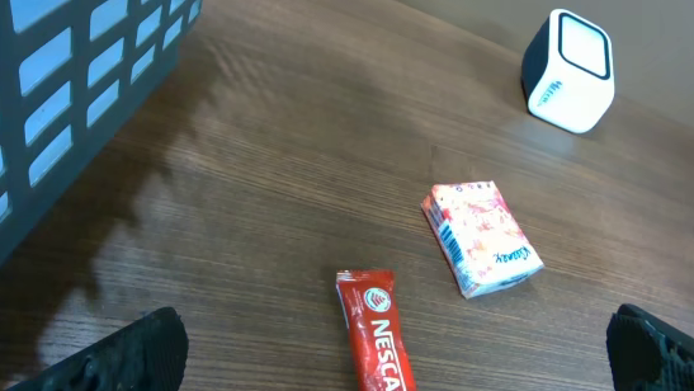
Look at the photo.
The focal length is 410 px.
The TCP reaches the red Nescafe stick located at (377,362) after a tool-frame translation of 0.010 m to the left, 0.090 m down and 0.068 m forward.
